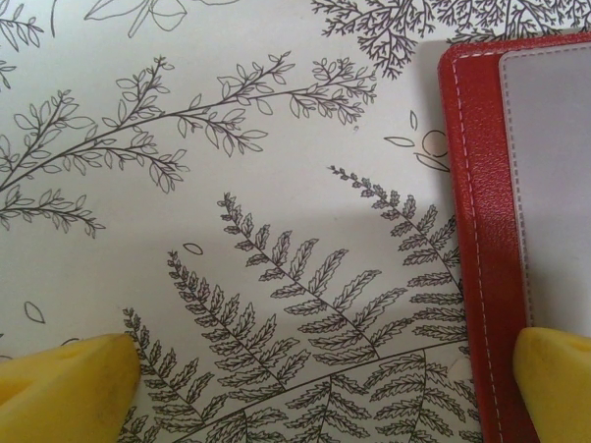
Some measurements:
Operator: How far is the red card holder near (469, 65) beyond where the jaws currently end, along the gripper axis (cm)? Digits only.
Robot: 3.2
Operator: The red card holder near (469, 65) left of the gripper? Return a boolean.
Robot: false
